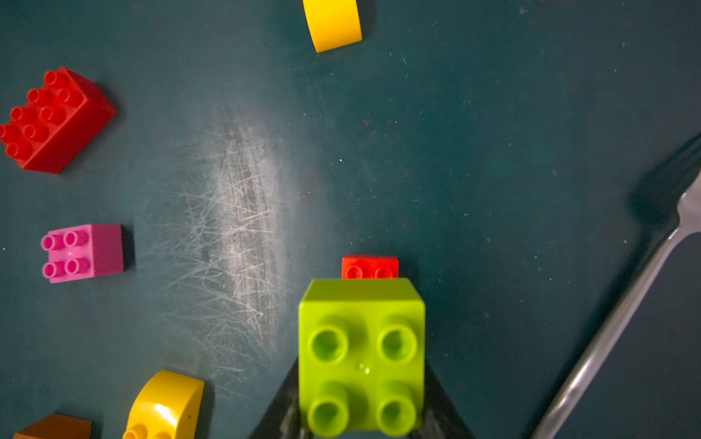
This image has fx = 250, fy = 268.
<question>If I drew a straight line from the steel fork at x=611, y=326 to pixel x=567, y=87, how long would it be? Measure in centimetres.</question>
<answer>Straight line: 13.2 centimetres.</answer>
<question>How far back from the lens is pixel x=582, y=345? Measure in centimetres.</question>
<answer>14.4 centimetres or so.</answer>
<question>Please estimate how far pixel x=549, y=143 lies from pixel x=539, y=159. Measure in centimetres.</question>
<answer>It's about 1.1 centimetres.</answer>
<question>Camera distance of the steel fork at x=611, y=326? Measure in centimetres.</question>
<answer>About 14.0 centimetres.</answer>
